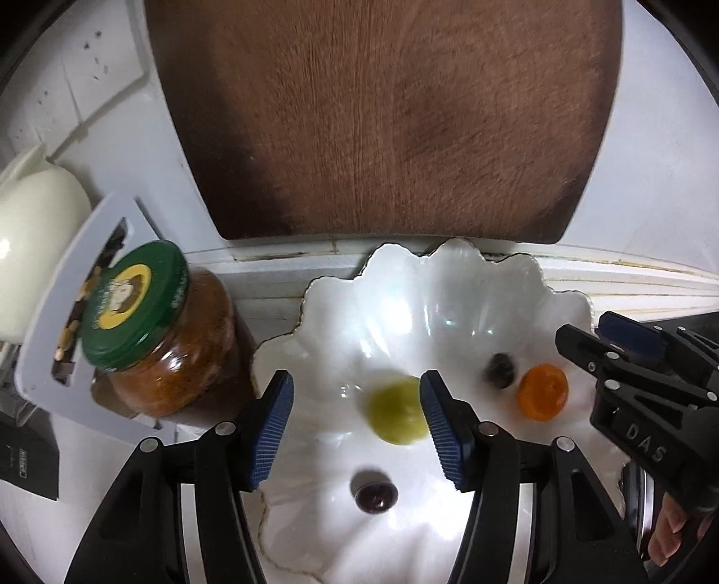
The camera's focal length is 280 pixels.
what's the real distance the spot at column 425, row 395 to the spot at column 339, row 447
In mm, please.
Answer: 109 millimetres
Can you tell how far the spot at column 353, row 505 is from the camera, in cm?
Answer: 15.6 centimetres
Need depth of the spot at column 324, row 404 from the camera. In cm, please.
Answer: 19.3 centimetres
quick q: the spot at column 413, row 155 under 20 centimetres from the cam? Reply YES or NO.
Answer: YES
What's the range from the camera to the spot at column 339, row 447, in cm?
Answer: 18.3 centimetres
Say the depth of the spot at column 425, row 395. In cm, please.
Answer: 10.7 centimetres
